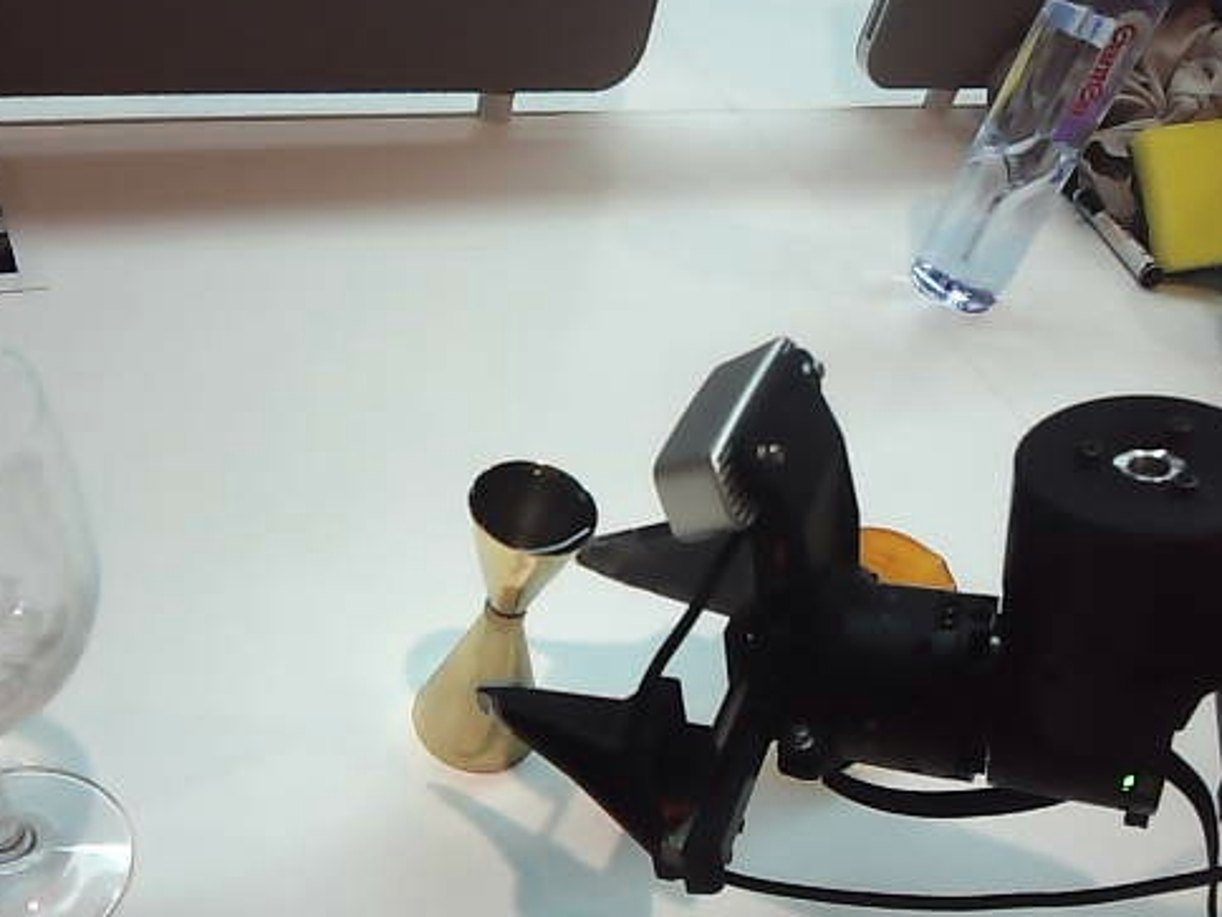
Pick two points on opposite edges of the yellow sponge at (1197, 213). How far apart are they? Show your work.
Actual size ≈ 10.3 cm
Endpoints: (1182, 125), (1207, 267)
Size in the image = √((1207 − 1182)² + (267 − 125)²) = 144 px
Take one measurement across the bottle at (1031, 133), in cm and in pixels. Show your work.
Actual size ≈ 5.8 cm
Endpoints: (990, 111), (1077, 158)
Size in the image = √((1077 − 990)² + (158 − 111)²) = 99 px
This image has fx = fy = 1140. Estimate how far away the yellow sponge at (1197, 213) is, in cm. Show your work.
Depth = focal length × actual size ÷ size in the image = 1140 × 10.3 ÷ 144 = 81.5 cm
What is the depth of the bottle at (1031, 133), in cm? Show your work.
Depth = focal length × actual size ÷ size in the image = 1140 × 5.8 ÷ 99 = 66.8 cm
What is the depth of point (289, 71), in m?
0.681
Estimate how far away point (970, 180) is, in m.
0.714
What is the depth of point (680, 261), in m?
0.721
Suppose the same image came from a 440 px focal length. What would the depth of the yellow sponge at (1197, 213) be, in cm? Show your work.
Depth = focal length × actual size ÷ size in the image = 440 × 10.3 ÷ 144 = 31.5 cm
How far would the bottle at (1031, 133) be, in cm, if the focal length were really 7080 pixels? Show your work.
Depth = focal length × actual size ÷ size in the image = 7080 × 5.8 ÷ 99 = 414.8 cm
